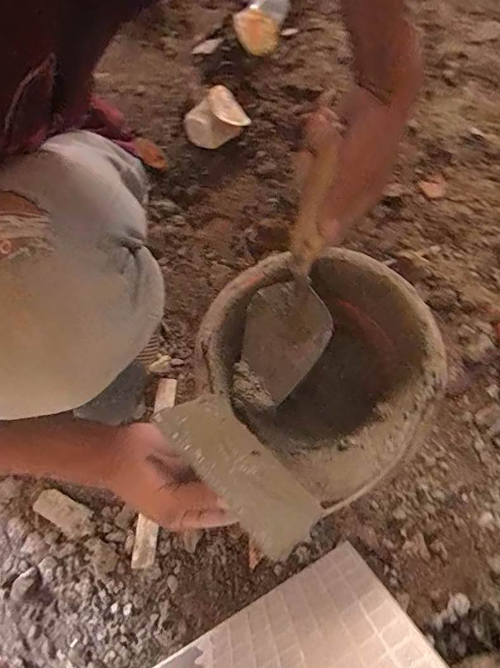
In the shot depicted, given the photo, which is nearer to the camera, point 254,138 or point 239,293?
point 239,293

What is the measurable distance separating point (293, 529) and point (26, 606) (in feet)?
1.42

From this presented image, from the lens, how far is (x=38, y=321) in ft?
0.60

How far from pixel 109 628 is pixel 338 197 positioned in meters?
0.56

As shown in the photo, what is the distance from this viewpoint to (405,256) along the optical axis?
24.18 inches

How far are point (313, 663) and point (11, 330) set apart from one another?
0.41 meters

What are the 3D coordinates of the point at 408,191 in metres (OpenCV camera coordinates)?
(0.247, -0.222, 0.657)

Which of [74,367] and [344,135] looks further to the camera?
[344,135]

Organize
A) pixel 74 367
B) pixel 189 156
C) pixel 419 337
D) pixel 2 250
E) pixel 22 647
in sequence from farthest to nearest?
pixel 189 156 → pixel 22 647 → pixel 419 337 → pixel 74 367 → pixel 2 250

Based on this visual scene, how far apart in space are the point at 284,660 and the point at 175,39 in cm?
95.3

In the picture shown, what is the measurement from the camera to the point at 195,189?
685 millimetres

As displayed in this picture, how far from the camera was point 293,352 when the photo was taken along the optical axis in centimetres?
45.8

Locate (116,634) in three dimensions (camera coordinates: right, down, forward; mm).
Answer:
(-162, 364, 518)

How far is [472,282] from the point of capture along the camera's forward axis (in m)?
0.62

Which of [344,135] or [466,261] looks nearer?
[344,135]

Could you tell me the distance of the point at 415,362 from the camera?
1.486 feet

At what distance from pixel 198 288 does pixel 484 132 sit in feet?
1.72

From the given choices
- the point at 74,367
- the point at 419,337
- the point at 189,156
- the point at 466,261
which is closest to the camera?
the point at 74,367

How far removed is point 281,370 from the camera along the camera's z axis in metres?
0.46

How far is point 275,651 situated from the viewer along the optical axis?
0.44m

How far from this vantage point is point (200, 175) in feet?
2.27

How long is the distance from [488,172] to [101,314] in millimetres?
685

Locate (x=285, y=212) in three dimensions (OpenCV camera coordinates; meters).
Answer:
(0.055, -0.189, 0.657)
